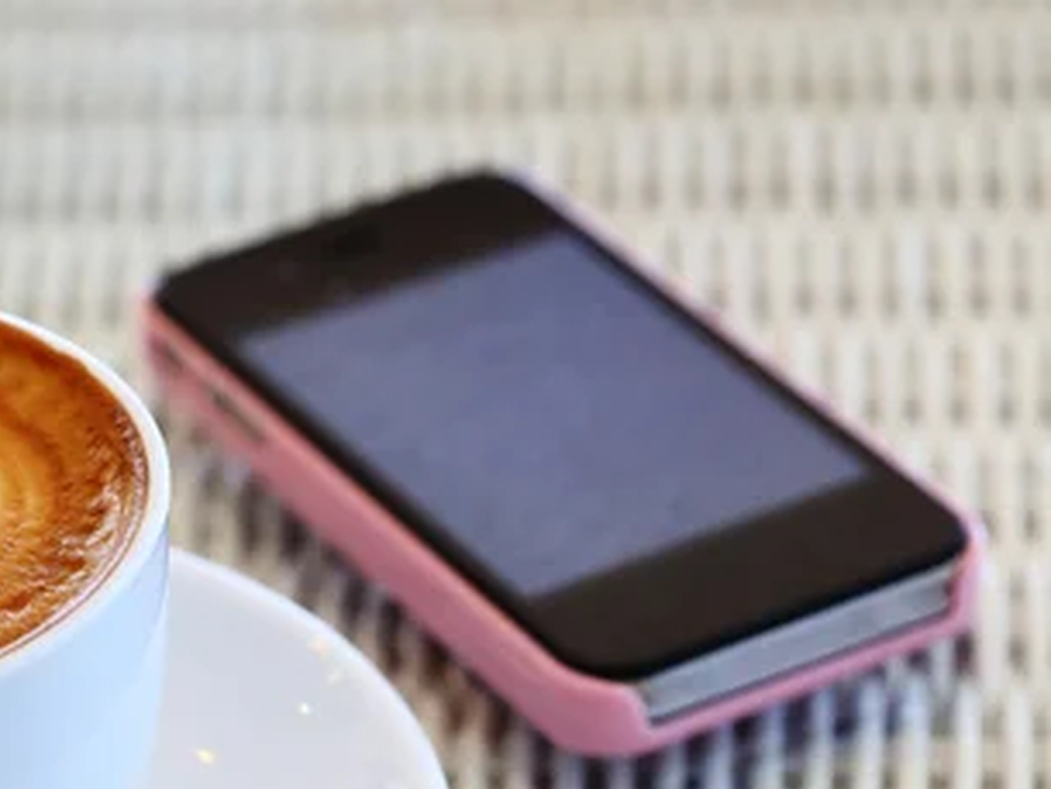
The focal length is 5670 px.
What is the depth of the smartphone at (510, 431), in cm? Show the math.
Opposite edges: (153, 294), (967, 620)
Physical size across the view: about 11.8 cm
Size in the image = sqrt((967 - 153)^2 + (620 - 294)^2) = 877 px
Distance = focal length * physical size / size in the image = 5670 * 11.8 / 877 = 76.3 cm
